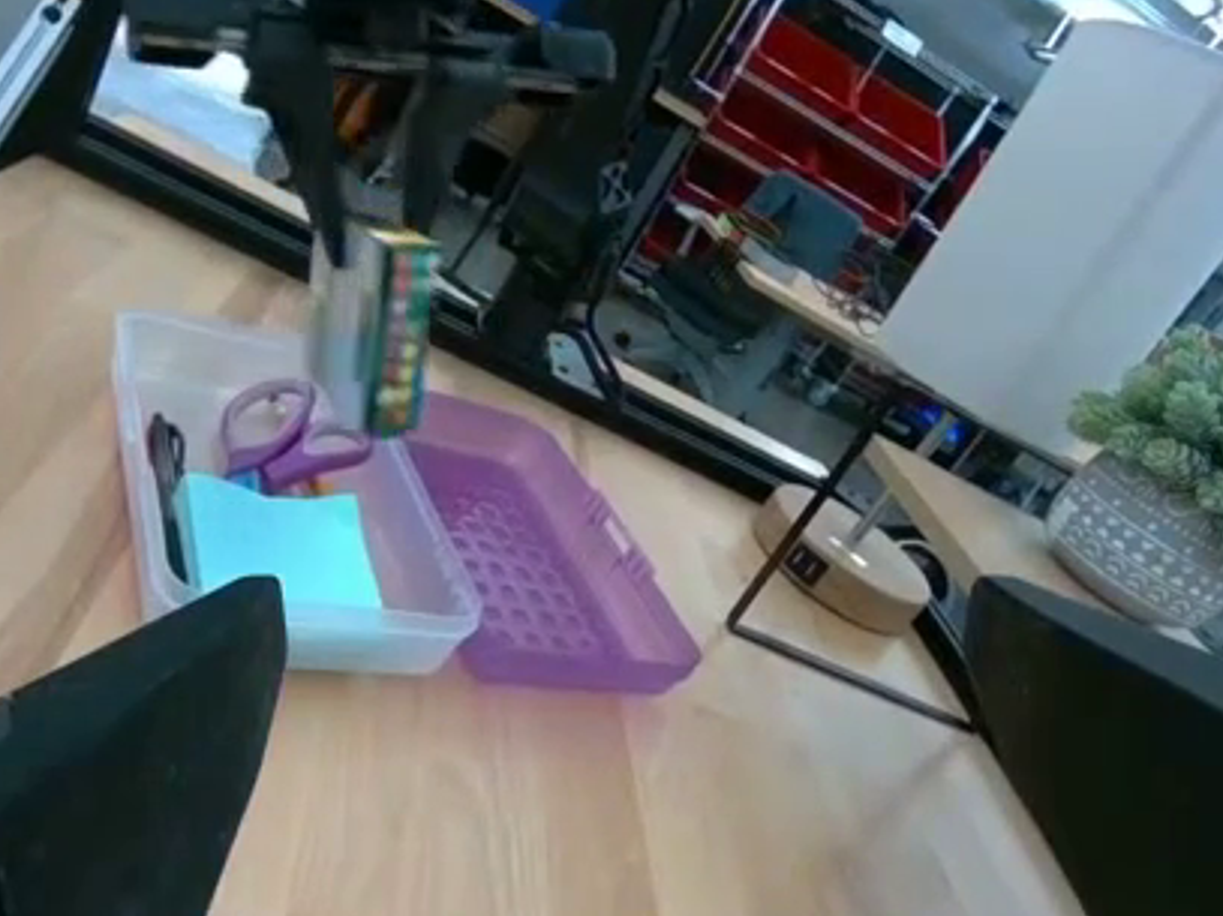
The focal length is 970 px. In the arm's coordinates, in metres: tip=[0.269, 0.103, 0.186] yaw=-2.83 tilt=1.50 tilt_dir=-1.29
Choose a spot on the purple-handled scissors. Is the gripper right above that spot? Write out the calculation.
Purple-handled scissors: at (280, 445)
Spot straight below the gripper: below the picture
Error right in the picture ≈ -0.056 m
Error up in the picture ≈ 0.315 m
Picture right, in the arm's axes = (cos(yaw), sin(yaw)) = (cos(-2.83), sin(-2.83)) = (-0.952, -0.307)
Picture up, in the arm's axes = (-sin(yaw), cos(yaw)) = (0.307, -0.952)
Move = error right · picture right + error up · picture up = -0.056 · (-0.952, -0.307) + 0.315 · (0.307, -0.952) = (0.150, -0.283) m
Target = tip + move = (0.269, 0.103) + (0.150, -0.283) = (0.419, -0.180) m
Distance to move = √(0.150² + (-0.283)²) = 0.320 m
Lined up (within 0.02 m)? 0.320 ≥ 0.02, so no
